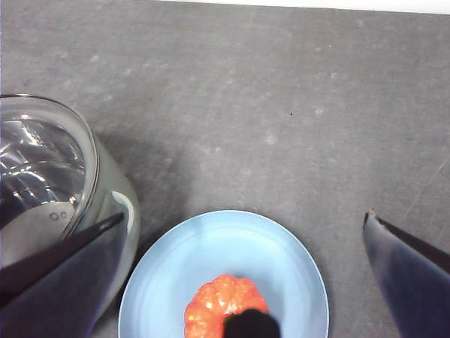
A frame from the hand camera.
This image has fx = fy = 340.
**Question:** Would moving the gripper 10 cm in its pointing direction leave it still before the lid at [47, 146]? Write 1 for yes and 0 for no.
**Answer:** 1

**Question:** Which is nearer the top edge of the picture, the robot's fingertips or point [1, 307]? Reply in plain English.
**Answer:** The robot's fingertips are nearer the top of the picture than point [1, 307].

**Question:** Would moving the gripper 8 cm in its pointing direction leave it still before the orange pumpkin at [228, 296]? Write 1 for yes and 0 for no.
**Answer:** 1

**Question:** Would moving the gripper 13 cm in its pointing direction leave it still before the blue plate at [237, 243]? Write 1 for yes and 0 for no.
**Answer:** 1

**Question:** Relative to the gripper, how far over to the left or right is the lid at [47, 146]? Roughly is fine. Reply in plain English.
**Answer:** Lining my fingers up with the lid at [47, 146] takes a sideways move of 21 cm to the left.

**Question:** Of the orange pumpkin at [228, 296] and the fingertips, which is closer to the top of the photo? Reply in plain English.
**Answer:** The fingertips are nearer the top of the photo than the orange pumpkin at [228, 296].

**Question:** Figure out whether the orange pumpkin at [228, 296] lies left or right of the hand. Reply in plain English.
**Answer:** From the hand's current position, the orange pumpkin at [228, 296] is to the left.

